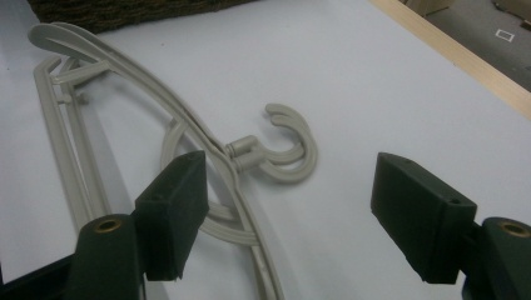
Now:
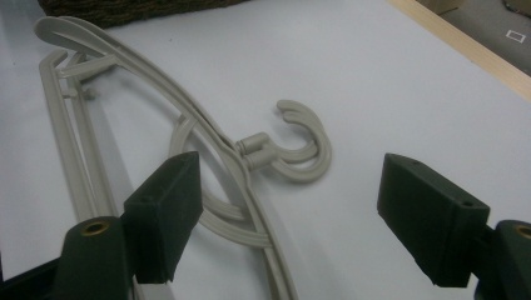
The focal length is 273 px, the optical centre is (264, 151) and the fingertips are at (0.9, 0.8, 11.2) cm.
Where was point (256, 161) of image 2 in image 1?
[244, 163]
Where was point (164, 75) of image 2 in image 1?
[156, 80]
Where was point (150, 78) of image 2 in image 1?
[142, 82]
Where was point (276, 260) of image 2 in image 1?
[262, 257]
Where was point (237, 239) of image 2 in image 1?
[226, 238]
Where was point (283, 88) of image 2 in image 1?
[272, 91]
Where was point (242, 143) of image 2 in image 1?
[231, 145]
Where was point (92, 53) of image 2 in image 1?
[85, 58]
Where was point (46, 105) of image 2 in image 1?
[42, 111]
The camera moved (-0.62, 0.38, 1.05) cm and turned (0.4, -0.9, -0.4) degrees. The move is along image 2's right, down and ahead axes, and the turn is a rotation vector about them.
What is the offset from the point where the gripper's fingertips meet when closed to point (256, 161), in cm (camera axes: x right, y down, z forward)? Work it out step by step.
Match in image 1: (244, 163)
Lens distortion: small
Corrected for the turn = (244, 163) rotated by (-0.4, 0.9, 0.4) degrees = (248, 165)
Disparity in x = 248 - 256 = -8 px, too small to triangulate
Depth by eye ≈ 22.2 cm
Right of the camera = (x - centre x) × depth / focal length = (256 - 264) × 22.2 / 273 = -0.7 cm
Down from the camera = (y - centre y) × depth / focal length = (161 - 151) × 22.2 / 273 = 0.8 cm
From the fingertips = (right, down, depth) - fingertips = (-0.7, 0.8, 22.2) - (0.9, 0.8, 11.2) = (-1.6, 0.0, 11.0) cm
Is that point where the fingertips would close? no
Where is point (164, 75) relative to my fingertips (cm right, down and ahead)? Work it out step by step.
Match in image 1: (156, 80)
Lens distortion: small
Corrected for the turn = (156, 80) rotated by (-0.4, 0.9, 0.4) degrees = (162, 82)
Disparity in y = 82 - 75 = 7 px, too small to triangulate
Depth by eye ≈ 26.4 cm
Right of the camera = (x - centre x) × depth / focal length = (164 - 264) × 26.4 / 273 = -9.7 cm
Down from the camera = (y - centre y) × depth / focal length = (75 - 151) × 26.4 / 273 = -7.3 cm
From the fingertips = (right, down, depth) - fingertips = (-9.7, -7.3, 26.4) - (0.9, 0.8, 11.2) = (-10.6, -8.1, 15.2) cm
Is that point where the fingertips would close? no
